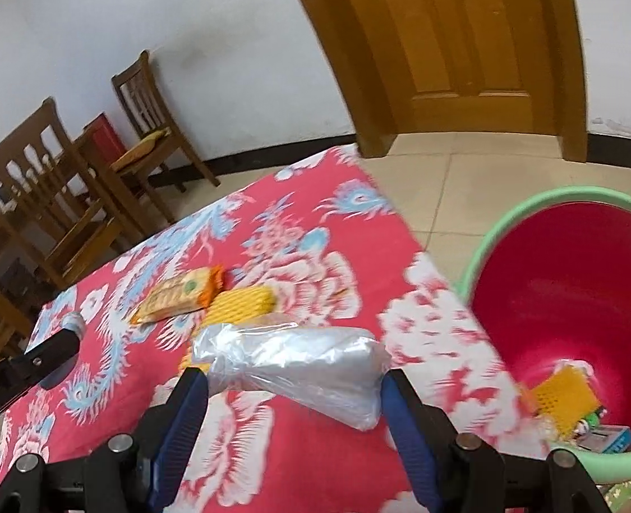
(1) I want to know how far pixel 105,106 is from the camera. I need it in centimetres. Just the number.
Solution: 190.9
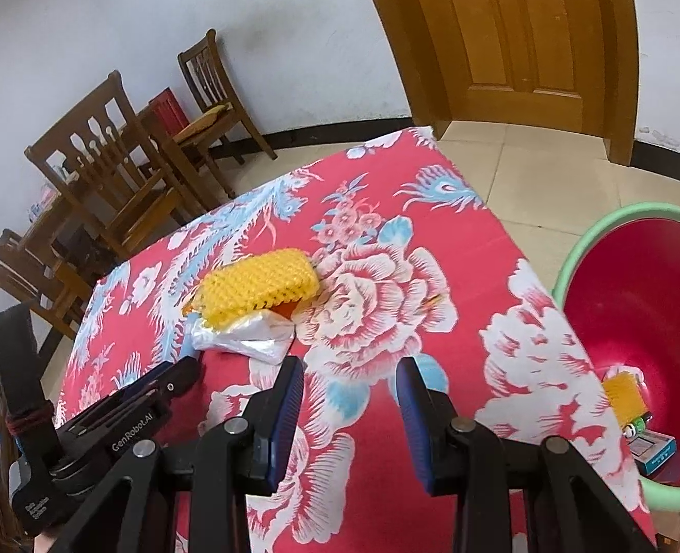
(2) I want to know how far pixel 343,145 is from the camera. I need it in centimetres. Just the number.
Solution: 160.0
